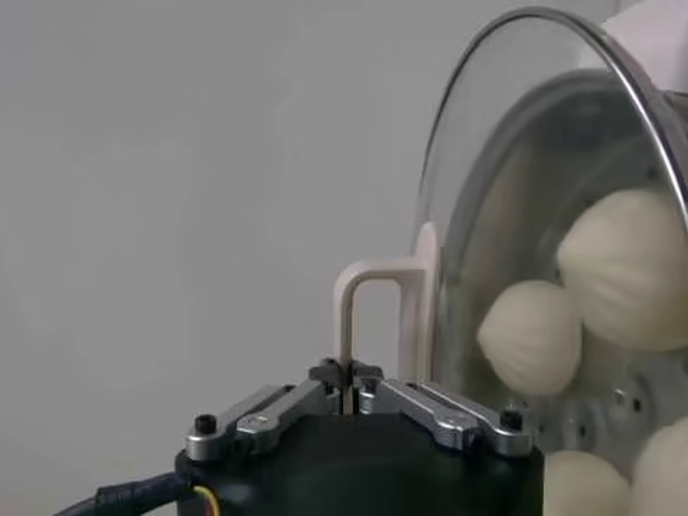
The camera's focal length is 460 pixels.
Query: The baozi located at <631, 265> — depth?
Result: 20.7 centimetres
Query: The spot at pixel <203, 199> — depth?
Result: 53.5 centimetres
Query: The spot at pixel <662, 272> — depth?
Result: 20.2 centimetres
